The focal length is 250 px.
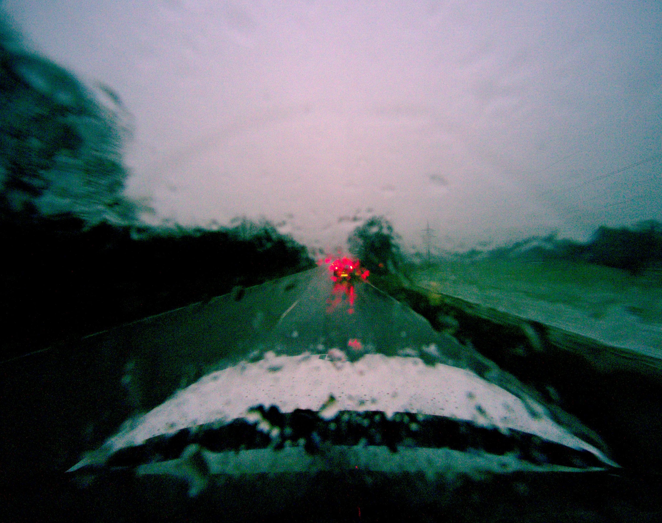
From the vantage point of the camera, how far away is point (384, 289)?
1365 cm

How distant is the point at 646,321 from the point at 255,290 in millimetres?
24668

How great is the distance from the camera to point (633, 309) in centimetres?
1914

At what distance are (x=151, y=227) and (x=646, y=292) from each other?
163 ft

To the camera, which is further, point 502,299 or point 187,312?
point 502,299

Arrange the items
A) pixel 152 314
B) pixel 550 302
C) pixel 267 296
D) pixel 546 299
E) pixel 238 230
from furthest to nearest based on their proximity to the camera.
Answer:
pixel 238 230 → pixel 546 299 → pixel 550 302 → pixel 267 296 → pixel 152 314

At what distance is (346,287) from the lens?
1854 cm

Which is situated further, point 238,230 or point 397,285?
point 238,230

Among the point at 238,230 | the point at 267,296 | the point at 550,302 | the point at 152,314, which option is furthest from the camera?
the point at 238,230

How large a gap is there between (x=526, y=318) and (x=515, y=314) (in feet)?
3.41

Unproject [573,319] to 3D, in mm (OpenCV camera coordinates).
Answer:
(16179, 4003, 16821)

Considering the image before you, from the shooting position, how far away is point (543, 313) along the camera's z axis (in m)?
18.7

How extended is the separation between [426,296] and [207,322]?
7.55m

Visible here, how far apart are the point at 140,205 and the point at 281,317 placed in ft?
39.1

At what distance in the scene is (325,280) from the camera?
734 inches

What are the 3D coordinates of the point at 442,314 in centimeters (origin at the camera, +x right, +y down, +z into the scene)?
(294, 148, 684)

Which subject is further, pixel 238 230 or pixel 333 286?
pixel 238 230

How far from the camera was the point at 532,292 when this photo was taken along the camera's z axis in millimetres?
30621

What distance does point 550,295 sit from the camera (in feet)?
87.6

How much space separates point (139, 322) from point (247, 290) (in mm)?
6281

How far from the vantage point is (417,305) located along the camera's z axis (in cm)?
817

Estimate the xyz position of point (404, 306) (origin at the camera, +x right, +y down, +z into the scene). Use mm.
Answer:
(2326, 1548, 8390)

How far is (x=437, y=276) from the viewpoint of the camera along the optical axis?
831 cm
